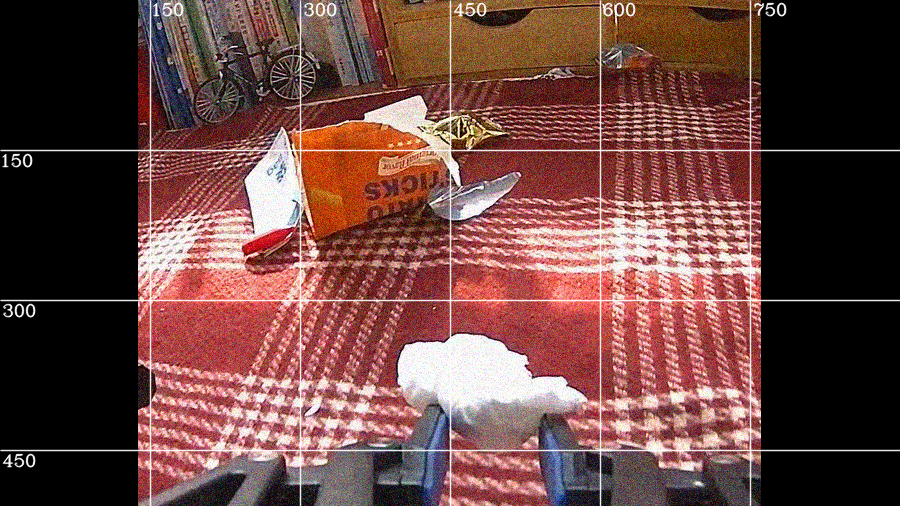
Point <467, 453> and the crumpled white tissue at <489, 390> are 112 millimetres apart.
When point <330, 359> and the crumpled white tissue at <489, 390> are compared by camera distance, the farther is point <330, 359>.
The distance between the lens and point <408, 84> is 635 millimetres.
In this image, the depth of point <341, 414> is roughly 259 millimetres.
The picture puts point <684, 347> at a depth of 247 millimetres.
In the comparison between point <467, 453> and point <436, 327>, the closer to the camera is point <467, 453>.
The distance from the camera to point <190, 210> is 472 millimetres.
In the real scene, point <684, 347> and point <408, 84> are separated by 490 millimetres, point to point.
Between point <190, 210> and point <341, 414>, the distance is 310 millimetres.
